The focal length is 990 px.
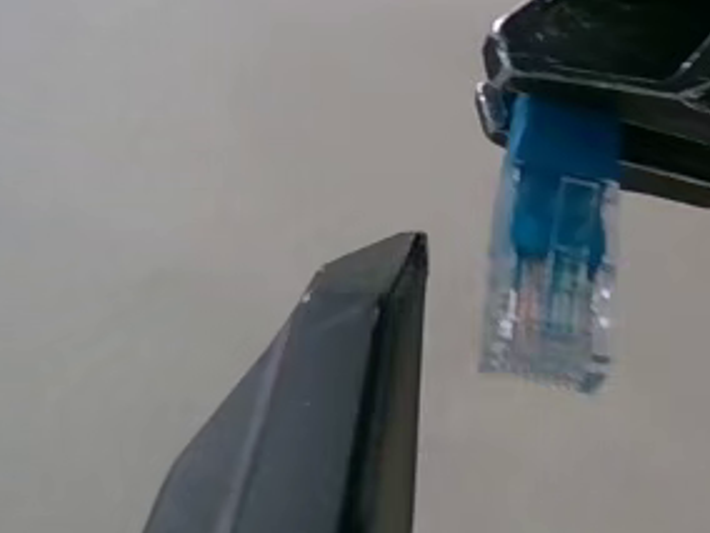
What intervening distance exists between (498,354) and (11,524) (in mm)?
103

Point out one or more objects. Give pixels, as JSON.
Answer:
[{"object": "blue cable", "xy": [558, 148]}]

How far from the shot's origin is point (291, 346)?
8.2cm

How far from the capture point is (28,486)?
0.164 m

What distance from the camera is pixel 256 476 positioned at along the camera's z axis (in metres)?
0.068

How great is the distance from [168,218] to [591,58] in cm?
13.6

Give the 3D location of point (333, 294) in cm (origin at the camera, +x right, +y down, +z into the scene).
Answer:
(-0.2, 0.2, 9.2)

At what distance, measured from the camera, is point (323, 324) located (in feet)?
0.280

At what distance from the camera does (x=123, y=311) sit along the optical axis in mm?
191

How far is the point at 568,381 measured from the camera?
0.281ft

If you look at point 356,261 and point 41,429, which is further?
point 41,429

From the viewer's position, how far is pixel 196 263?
7.93 inches

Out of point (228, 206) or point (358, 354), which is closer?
point (358, 354)

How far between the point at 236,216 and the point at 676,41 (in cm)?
13.6

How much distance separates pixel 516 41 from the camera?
9.0 cm

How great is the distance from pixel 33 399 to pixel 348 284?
0.099 m

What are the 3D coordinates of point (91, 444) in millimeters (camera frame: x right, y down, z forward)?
(-42, 29, 171)
